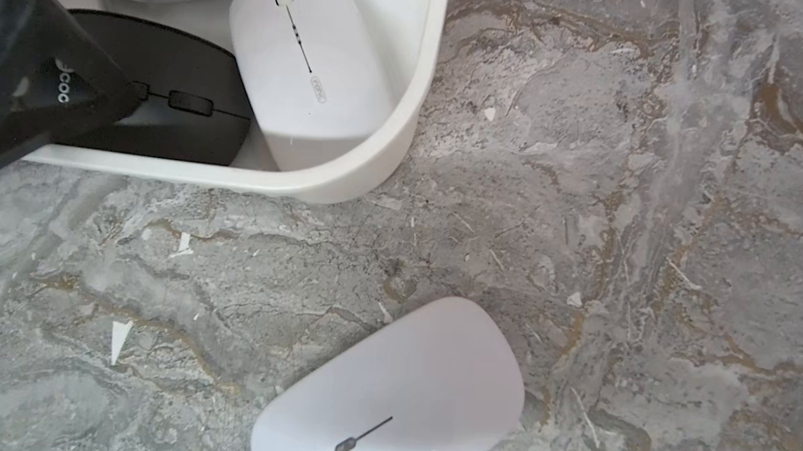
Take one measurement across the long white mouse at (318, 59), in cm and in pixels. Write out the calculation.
Actual span ~ 5.7 cm
Endpoints: (246, 88), (371, 38)
Span in the image = sqrt((371 - 246)**2 + (88 - 38)**2) = 135 px
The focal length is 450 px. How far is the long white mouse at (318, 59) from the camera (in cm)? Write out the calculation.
Depth = focal length * actual span / span in the image = 450 * 5.7 / 135 = 19.0 cm
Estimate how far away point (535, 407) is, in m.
0.189
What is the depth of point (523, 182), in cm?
20.6
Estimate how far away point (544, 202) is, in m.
0.203
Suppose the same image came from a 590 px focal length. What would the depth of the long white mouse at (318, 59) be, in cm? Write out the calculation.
Depth = focal length * actual span / span in the image = 590 * 5.7 / 135 = 24.9 cm
